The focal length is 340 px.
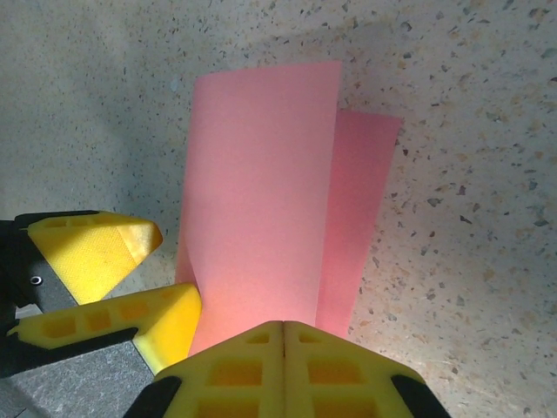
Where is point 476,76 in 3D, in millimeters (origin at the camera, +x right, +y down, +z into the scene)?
(65, -45, 112)

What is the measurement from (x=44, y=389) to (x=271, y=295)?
75 mm

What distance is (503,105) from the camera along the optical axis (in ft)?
0.354

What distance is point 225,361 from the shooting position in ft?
0.235

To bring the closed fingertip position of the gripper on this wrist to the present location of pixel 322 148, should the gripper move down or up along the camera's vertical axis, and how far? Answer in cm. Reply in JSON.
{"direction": "up", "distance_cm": 5.6}

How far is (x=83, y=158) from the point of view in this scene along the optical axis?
0.301m

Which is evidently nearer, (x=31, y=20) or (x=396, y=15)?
(x=396, y=15)

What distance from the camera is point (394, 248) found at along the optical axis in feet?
0.437

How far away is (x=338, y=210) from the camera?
0.482 ft

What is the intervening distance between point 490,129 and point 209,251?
11.4 centimetres

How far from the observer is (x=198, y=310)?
0.146m

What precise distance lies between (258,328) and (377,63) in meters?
0.109

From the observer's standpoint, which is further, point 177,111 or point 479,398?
point 177,111

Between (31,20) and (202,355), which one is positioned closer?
(202,355)

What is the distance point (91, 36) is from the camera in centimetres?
27.8

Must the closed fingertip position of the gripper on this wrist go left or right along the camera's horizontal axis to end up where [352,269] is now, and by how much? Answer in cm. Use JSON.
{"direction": "right", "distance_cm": 2.9}

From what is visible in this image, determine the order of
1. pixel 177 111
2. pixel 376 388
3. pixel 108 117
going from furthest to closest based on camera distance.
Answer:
1. pixel 108 117
2. pixel 177 111
3. pixel 376 388

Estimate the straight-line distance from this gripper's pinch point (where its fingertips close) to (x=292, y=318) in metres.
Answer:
0.032

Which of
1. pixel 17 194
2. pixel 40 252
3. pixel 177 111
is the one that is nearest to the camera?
pixel 40 252

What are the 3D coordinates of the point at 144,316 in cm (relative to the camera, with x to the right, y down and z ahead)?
(-4.9, 3.7, 12.2)

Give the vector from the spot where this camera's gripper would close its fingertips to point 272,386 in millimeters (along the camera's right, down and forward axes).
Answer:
(-3, -4, -32)

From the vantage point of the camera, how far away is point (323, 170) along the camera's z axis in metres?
0.116

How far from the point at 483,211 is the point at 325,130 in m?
0.060

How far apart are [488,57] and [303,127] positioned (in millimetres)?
64

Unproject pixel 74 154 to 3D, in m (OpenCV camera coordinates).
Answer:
(-0.191, -0.054, 0.314)

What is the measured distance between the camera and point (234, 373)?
0.240ft
